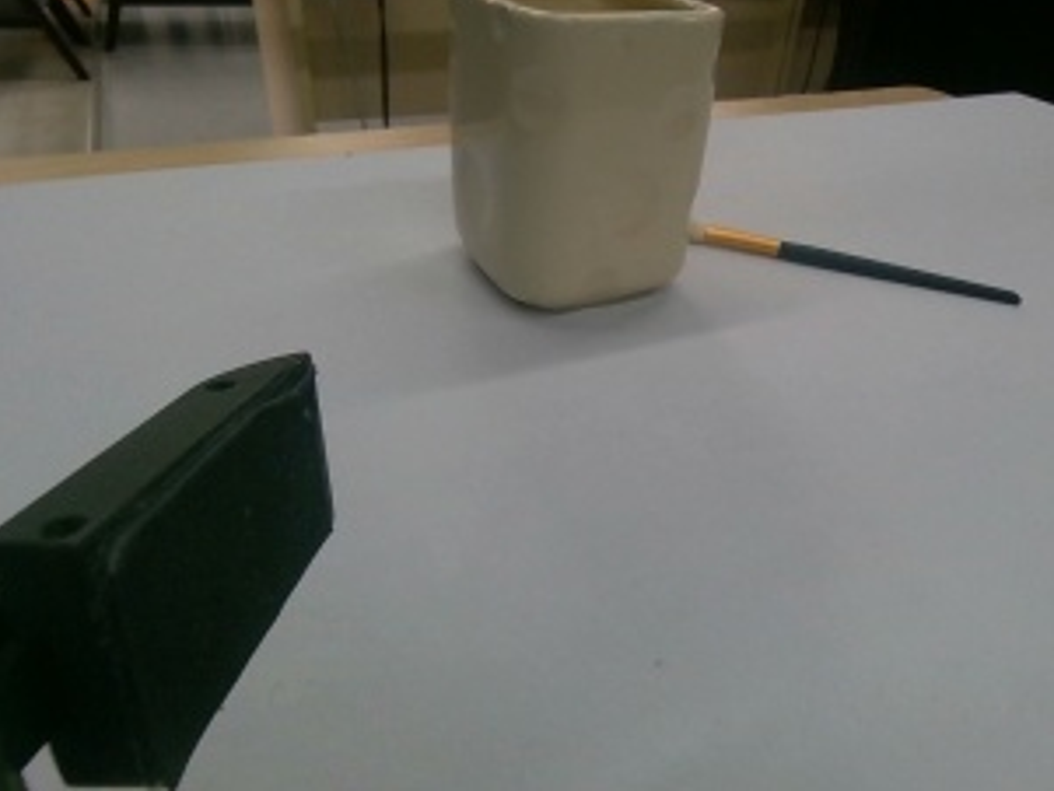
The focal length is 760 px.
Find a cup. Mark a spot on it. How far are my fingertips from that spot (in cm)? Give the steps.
Where the fingertips would meet: pixel (691, 384), depth ≈ 11.2 cm
Cup: pixel (583, 50), depth ≈ 23.7 cm
Ahead = object depth − fingertip depth = 23.7 − 11.2 = 12.5 cm
Right of the fingertips ≈ -2.3 cm
Down from the fingertips ≈ -10.2 cm
Total distance = √(ahead² + right² + down²) = √(12.5² + (-2.3)² + (-10.2)²) = 16.3 cm
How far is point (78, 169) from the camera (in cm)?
42.1
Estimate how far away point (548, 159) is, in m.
0.255
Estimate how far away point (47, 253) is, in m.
0.304
